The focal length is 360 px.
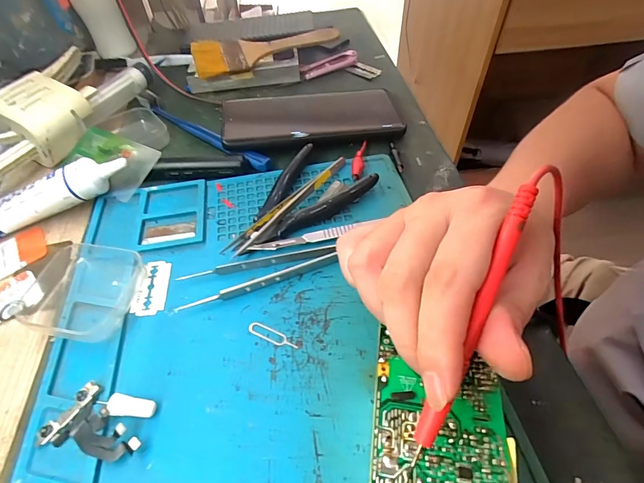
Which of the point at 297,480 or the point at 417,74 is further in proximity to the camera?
the point at 417,74

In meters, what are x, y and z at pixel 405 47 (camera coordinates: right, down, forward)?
(0.233, -0.541, 1.036)

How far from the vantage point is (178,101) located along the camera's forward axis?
395mm

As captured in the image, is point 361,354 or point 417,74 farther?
point 417,74

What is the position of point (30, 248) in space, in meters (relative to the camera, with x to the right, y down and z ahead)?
(-0.225, 0.005, 0.273)

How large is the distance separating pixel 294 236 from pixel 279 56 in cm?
24.4

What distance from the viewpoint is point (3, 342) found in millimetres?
224

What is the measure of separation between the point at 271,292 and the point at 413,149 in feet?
0.607

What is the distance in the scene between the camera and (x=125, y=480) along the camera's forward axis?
0.561 feet

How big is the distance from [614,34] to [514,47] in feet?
0.653

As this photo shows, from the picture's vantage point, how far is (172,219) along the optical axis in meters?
0.282

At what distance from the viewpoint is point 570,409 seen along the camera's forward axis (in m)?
0.187

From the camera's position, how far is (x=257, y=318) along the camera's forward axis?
22.6cm

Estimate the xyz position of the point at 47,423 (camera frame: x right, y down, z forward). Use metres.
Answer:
(-0.143, 0.095, 0.184)

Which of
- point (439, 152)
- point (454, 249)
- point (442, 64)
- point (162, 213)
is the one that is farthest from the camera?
point (442, 64)

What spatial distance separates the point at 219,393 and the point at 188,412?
0.059 ft

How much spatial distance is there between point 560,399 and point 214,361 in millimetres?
185

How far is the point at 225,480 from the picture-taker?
0.562 ft

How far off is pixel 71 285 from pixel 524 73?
1.573 meters

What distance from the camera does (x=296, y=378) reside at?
0.662ft

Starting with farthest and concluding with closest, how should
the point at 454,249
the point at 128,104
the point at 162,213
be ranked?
the point at 128,104, the point at 162,213, the point at 454,249

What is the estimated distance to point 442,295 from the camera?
0.144 meters

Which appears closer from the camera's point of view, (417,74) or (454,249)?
(454,249)
